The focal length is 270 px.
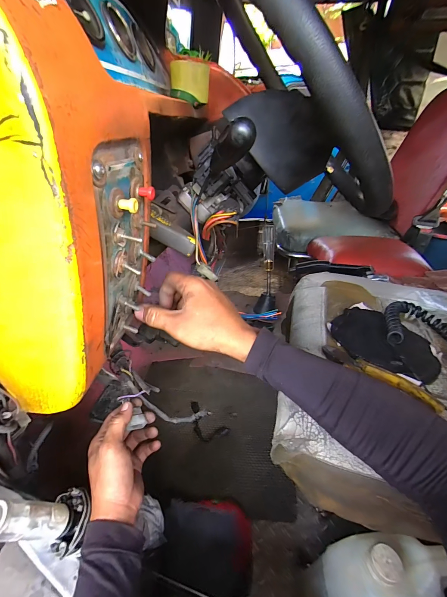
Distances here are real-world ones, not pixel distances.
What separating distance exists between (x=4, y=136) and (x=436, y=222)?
1124 mm

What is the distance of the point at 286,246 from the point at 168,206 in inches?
27.76

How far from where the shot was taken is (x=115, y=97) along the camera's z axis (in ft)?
0.722

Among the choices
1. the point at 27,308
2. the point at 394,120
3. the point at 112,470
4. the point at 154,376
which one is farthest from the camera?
the point at 394,120

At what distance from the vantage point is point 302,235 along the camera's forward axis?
1.044 metres

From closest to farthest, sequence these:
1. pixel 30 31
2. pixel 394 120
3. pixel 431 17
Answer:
pixel 30 31, pixel 431 17, pixel 394 120

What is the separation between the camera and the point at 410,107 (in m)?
1.318

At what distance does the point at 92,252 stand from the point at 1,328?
111mm

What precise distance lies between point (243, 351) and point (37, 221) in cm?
21.5

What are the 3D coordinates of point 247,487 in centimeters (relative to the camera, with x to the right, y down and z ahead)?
(5.2, 40.3, 58.2)

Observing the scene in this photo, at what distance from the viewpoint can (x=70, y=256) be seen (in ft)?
0.635

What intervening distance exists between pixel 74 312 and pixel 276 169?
27.5 centimetres

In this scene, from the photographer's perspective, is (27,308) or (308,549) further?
(308,549)

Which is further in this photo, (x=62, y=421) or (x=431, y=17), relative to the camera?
(x=431, y=17)

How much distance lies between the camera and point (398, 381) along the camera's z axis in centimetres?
36.5

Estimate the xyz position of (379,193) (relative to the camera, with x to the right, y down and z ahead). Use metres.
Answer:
(0.161, -0.109, 0.282)

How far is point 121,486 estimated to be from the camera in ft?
1.060

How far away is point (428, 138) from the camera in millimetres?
1061

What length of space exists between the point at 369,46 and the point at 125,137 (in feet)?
5.154

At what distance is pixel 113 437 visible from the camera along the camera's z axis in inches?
13.66

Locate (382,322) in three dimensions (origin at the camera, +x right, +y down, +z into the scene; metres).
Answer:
(0.285, 0.044, 0.488)

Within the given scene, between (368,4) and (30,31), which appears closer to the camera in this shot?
(30,31)

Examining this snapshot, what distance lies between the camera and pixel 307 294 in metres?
0.616
